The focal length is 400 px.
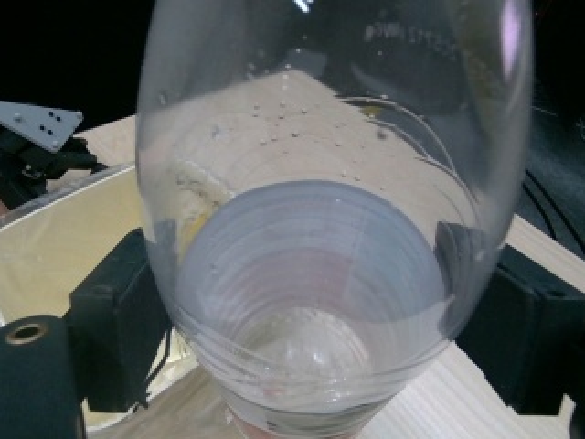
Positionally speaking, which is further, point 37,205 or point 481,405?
point 481,405

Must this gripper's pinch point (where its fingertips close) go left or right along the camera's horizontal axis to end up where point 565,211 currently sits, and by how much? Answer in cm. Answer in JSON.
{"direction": "right", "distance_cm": 95.3}

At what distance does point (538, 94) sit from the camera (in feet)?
6.47

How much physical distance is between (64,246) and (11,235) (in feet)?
0.13

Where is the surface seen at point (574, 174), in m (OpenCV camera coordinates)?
(1.085, -0.173, 1.585)

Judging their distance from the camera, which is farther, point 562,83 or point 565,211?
point 562,83

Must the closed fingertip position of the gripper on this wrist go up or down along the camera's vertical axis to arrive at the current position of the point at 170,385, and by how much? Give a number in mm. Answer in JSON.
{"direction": "down", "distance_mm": 76}

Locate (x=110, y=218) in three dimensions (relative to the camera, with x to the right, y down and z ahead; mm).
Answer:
(-144, -1, 306)

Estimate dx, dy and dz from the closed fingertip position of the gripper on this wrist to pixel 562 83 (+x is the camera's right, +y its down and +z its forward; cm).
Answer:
(113.9, -58.5, 163.0)

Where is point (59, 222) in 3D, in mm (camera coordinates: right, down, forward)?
(-168, 2, 276)

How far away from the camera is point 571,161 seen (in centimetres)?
163.5

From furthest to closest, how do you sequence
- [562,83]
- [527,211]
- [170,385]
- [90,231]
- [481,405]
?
[562,83], [527,211], [481,405], [90,231], [170,385]

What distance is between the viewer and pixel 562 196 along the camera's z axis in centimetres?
149.3

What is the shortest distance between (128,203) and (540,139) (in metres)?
1.86

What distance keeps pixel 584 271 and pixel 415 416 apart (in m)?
0.28

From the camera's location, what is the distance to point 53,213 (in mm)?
269

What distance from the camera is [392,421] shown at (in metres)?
0.33

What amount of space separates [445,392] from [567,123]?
1.83 meters

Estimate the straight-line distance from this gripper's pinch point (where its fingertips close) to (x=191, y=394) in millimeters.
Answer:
154

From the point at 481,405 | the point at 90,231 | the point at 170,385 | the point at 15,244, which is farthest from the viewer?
the point at 481,405

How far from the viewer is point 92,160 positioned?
17.01 inches

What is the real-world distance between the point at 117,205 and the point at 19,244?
73 mm

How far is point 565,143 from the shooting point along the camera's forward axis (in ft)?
5.63

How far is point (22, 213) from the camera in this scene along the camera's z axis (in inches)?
10.04

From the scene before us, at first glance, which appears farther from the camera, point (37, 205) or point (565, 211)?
point (565, 211)

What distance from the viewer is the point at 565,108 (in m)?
1.74

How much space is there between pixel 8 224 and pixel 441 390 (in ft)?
1.19
